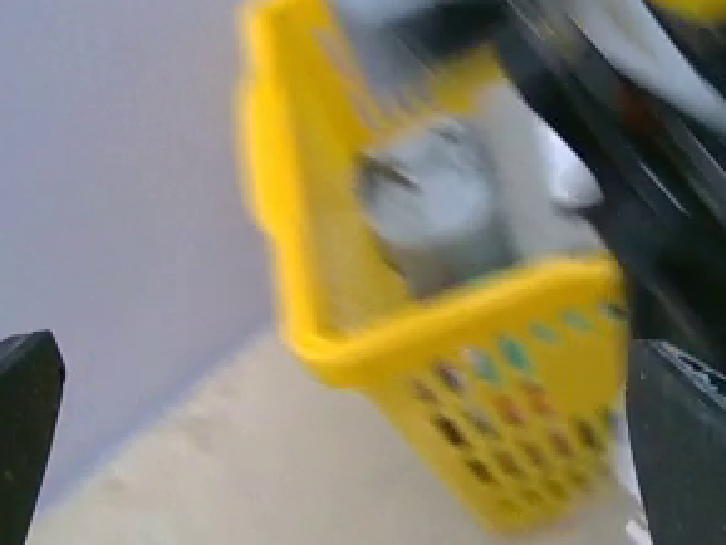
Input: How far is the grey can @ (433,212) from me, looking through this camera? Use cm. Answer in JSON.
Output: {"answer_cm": 60.8}
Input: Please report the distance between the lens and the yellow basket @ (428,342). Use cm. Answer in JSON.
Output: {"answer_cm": 40.6}
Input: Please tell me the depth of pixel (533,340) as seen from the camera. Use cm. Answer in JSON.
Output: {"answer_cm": 43.7}
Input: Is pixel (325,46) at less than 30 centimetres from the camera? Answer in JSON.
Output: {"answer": false}
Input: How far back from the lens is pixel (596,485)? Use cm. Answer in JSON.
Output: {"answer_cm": 56.1}
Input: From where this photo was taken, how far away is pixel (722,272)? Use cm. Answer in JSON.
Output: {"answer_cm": 17.8}
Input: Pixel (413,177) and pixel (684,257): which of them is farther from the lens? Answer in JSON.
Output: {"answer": "pixel (413,177)"}
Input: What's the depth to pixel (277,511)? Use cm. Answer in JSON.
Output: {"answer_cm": 66.2}
